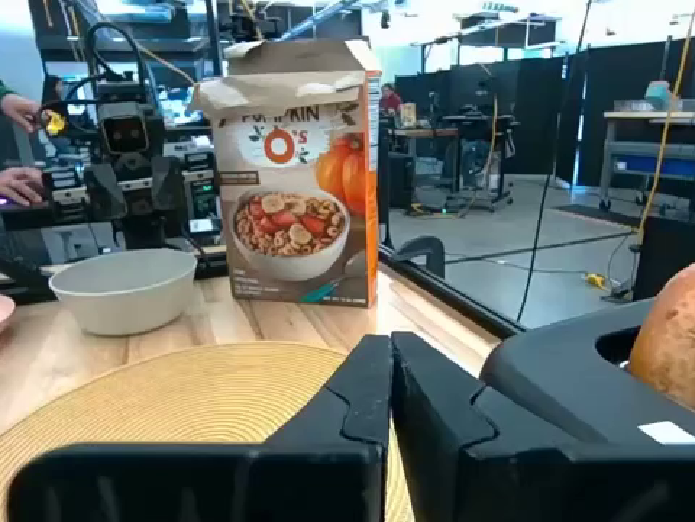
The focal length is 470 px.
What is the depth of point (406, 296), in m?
0.656
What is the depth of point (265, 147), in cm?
55.0
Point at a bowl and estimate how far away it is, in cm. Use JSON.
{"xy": [145, 295], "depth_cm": 52.6}
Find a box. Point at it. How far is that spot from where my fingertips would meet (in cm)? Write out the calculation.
Where the fingertips would meet: at (395, 344), depth ≈ 10.9 cm
Box: at (290, 109), depth ≈ 52.4 cm
Forward = object depth − fingertip depth = 52.4 − 10.9 = 41.5 cm
Right of the fingertips ≈ -7.7 cm
Down from the fingertips ≈ -19.2 cm
Straight-line distance = √(forward² + right² + down²) = √(41.5² + (-7.7)² + (-19.2)²) = 46.4 cm
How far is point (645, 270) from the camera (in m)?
2.260
